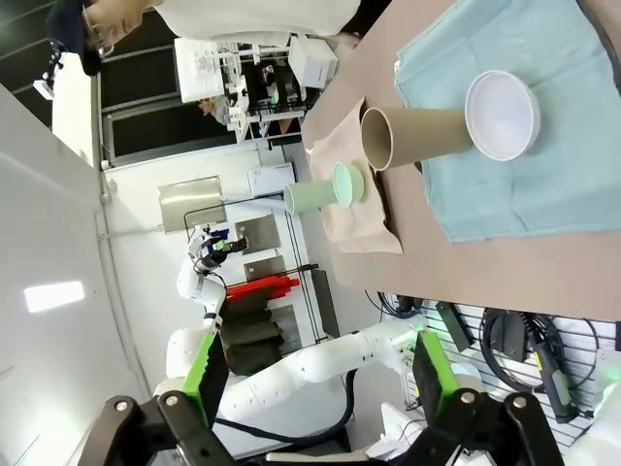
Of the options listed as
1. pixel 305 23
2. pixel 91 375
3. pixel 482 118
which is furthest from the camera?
pixel 91 375

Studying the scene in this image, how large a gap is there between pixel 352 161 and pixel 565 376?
2.357 feet

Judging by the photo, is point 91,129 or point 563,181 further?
point 91,129

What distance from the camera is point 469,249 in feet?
1.856

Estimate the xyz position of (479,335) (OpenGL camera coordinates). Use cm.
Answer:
(40.3, -22.7, -75.9)

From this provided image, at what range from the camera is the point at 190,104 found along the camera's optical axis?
12.651 feet

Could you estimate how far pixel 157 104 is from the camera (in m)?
3.726

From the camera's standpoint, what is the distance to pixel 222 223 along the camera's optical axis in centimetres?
416.7

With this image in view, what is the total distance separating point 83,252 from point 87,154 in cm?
113.2

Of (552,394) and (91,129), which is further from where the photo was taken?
(91,129)

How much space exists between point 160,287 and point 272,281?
54.34 inches

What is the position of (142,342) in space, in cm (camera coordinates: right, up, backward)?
(-213.0, -127.7, -395.6)

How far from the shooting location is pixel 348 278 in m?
1.140

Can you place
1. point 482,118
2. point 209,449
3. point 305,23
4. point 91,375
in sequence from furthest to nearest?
point 91,375, point 305,23, point 482,118, point 209,449

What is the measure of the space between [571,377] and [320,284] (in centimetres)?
393.4

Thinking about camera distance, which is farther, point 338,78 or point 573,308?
point 338,78

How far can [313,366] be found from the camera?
91.0 centimetres

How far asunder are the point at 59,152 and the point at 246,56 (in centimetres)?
188.5

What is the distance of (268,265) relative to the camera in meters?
4.359

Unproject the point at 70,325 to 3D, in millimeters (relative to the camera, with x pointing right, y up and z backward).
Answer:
(-1998, -705, -2379)

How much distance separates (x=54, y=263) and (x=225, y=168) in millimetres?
2349

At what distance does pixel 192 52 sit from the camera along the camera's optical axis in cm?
269.4

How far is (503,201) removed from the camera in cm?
44.3
